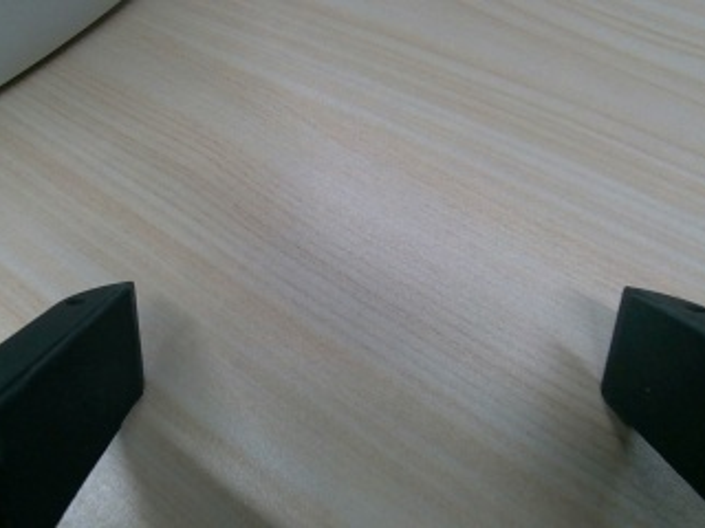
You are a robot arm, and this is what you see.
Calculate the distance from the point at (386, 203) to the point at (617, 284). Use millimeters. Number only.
56

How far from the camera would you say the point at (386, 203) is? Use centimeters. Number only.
12.0

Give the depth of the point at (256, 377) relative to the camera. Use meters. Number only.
0.099

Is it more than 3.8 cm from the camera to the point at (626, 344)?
yep

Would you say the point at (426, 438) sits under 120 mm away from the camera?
yep

